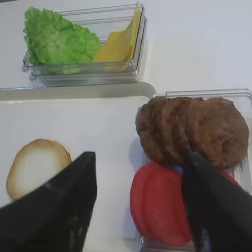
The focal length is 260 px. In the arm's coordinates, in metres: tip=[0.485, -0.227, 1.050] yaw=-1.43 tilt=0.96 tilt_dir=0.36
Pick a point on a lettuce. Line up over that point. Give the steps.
Lettuce: at (57, 42)
Where the gripper would land: (194, 234)
Error right in the image ≈ -0.200 m
Error up in the image ≈ 0.314 m
Image right, in the arm's axes = (cos(yaw), sin(yaw)) = (cos(-1.43), sin(-1.43)) = (0.140, -0.990)
Image up, in the arm's axes = (-sin(yaw), cos(yaw)) = (0.990, 0.140)
Move = error right × image right + error up × image up = -0.200 × (0.140, -0.990) + 0.314 × (0.990, 0.140) = (0.283, 0.242) m
Goal = tip + move = (0.485, -0.227) + (0.283, 0.242) = (0.768, 0.015) m
Distance to move = √(0.283² + 0.242²) = 0.372 m
Lined up before the move (within 0.02 m)? 0.372 ≥ 0.02, so no
